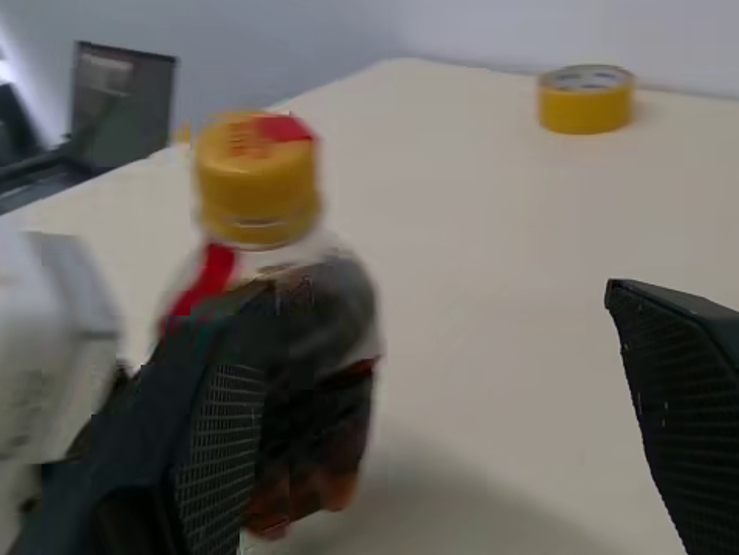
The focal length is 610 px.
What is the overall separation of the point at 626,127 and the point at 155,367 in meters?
0.59

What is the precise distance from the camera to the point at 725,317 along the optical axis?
0.08 meters

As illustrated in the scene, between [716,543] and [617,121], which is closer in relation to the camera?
[716,543]

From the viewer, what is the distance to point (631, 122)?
0.58 metres

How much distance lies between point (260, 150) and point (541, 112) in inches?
20.41

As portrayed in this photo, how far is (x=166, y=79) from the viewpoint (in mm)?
895

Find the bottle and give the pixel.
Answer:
[272, 319]

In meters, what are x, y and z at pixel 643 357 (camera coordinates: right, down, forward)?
(0.041, 0.012, 0.092)

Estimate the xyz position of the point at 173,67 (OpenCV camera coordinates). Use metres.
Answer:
(-0.291, -0.313, 0.894)

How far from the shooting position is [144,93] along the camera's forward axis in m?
0.90

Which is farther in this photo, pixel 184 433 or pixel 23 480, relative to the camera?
pixel 23 480

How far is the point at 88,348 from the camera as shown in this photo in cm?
11.7

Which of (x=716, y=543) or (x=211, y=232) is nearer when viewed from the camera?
(x=716, y=543)

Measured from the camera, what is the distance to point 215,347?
0.07 m

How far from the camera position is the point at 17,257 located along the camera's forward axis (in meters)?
0.12

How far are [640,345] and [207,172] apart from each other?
9.3cm

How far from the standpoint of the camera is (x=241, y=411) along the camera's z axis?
0.275 ft

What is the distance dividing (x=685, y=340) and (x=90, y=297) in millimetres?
106
